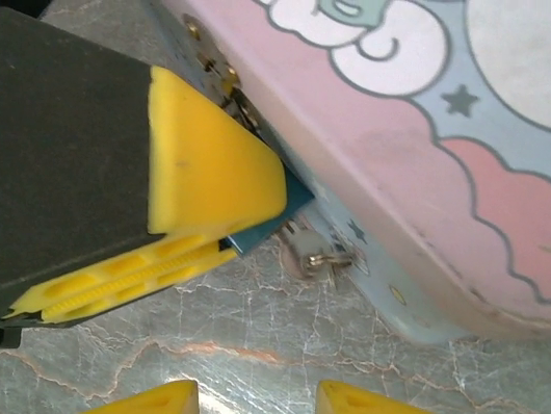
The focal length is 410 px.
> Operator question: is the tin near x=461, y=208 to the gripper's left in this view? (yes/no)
no
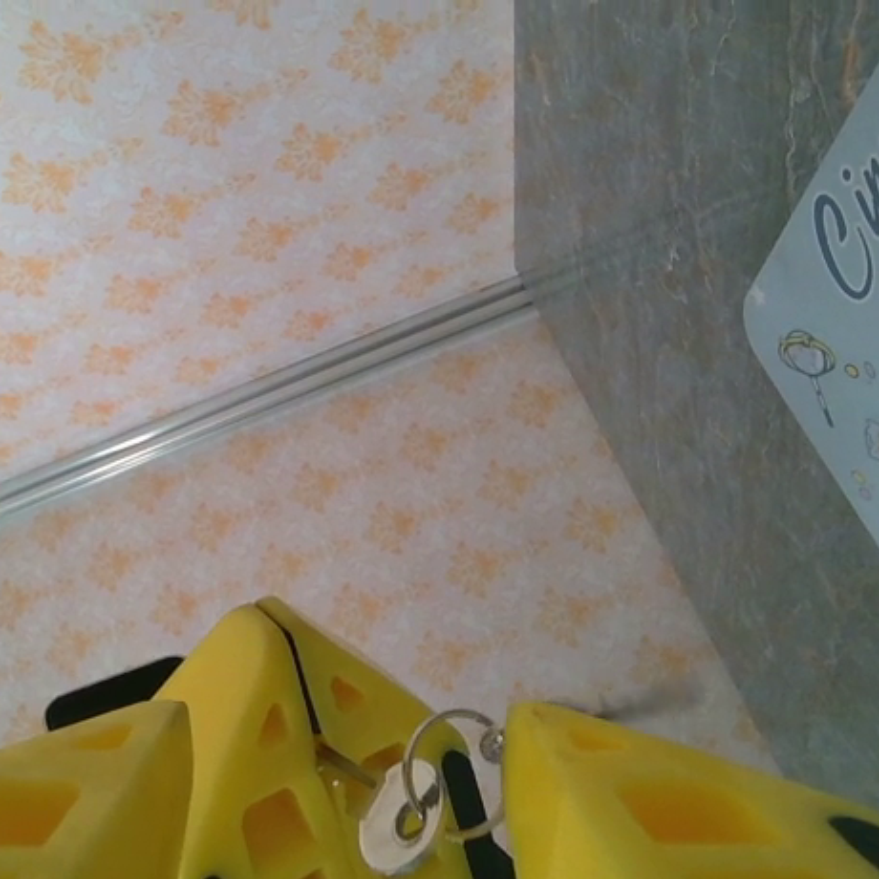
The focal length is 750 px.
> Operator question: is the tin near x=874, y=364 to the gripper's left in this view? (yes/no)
no
